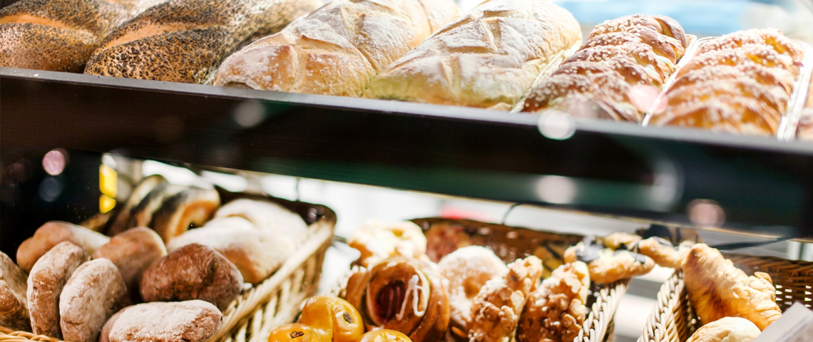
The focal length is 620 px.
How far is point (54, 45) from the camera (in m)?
0.545
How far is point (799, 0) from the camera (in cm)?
50.5
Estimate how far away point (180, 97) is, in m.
0.417
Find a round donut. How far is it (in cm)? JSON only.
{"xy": [468, 281], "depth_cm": 61.0}
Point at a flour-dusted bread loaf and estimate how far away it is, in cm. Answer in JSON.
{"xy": [243, 249], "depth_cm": 60.4}
